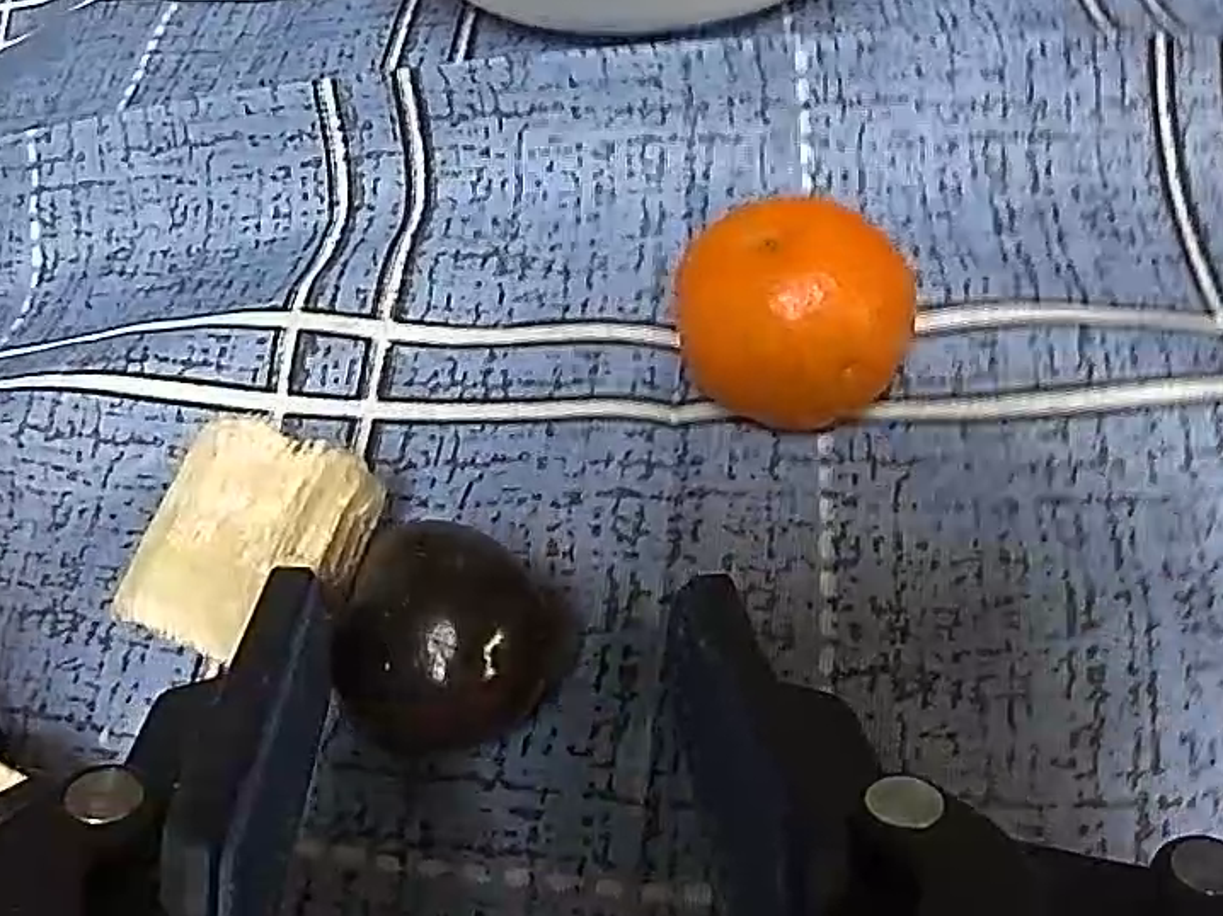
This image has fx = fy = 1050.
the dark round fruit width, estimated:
1.0 in
